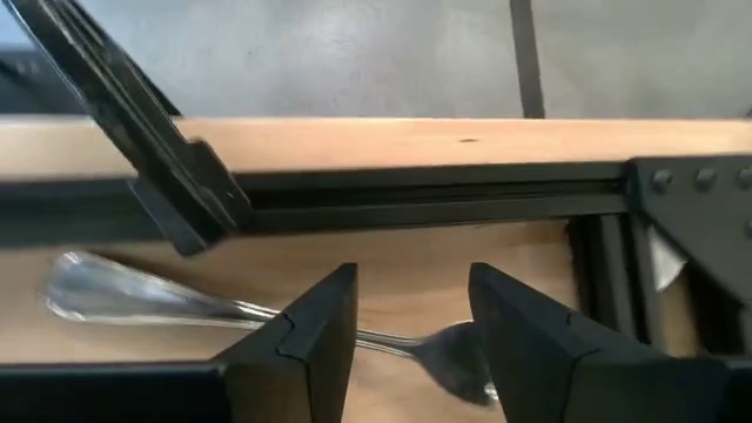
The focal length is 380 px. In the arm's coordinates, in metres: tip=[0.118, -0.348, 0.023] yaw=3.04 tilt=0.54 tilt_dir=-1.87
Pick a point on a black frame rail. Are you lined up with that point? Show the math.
Black frame rail: at (410, 201)
Going straight down, the gripper lands at: (403, 276)
Gap right in the picture ≈ 0.000 m
Gap up in the picture ≈ 0.024 m
Picture right, in the arm's axes = (cos(yaw), sin(yaw)) = (cos(3.04), sin(3.04)) = (-0.995, 0.101)
Picture up, in the arm's axes = (-sin(yaw), cos(yaw)) = (-0.101, -0.995)
Move = gap right × picture right + gap up × picture up = 0.000 × (-0.995, 0.101) + 0.024 × (-0.101, -0.995) = (-0.002, -0.024) m
Goal = tip + move = (0.118, -0.348) + (-0.002, -0.024) = (0.116, -0.372) m
Distance to move = √((-0.002)² + (-0.024)²) = 0.024 m
Lined up (within 0.02 m)? 0.024 ≥ 0.02, so no
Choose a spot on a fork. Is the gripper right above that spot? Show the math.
Fork: at (235, 316)
Going straight down, the gripper lands at: (403, 276)
Gap right in the picture ≈ -0.056 m
Gap up in the picture ≈ -0.014 m
Picture right, in the arm's axes = (cos(yaw), sin(yaw)) = (cos(3.04), sin(3.04)) = (-0.995, 0.101)
Picture up, in the arm's axes = (-sin(yaw), cos(yaw)) = (-0.101, -0.995)
Move = gap right × picture right + gap up × picture up = -0.056 × (-0.995, 0.101) + (-0.014) × (-0.101, -0.995) = (0.057, 0.008) m
Goal = tip + move = (0.118, -0.348) + (0.057, 0.008) = (0.175, -0.340) m
Distance to move = √(0.057² + 0.008²) = 0.058 m
Lined up (within 0.02 m)? 0.058 ≥ 0.02, so no
